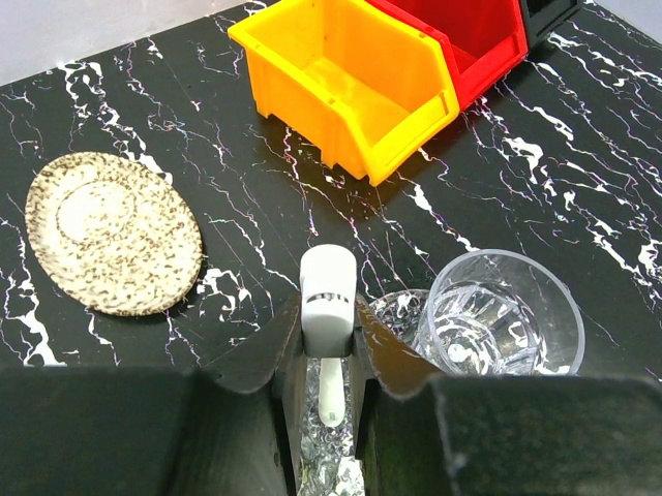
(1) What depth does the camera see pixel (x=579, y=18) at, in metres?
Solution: 0.493 metres.
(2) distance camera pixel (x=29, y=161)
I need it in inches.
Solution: 14.6 inches.
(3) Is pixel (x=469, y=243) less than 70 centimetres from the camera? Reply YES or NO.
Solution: YES.
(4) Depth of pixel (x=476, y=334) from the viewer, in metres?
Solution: 0.296 metres.
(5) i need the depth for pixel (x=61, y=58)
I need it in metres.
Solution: 0.427 metres.
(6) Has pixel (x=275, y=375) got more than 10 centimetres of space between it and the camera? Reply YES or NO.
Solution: NO.
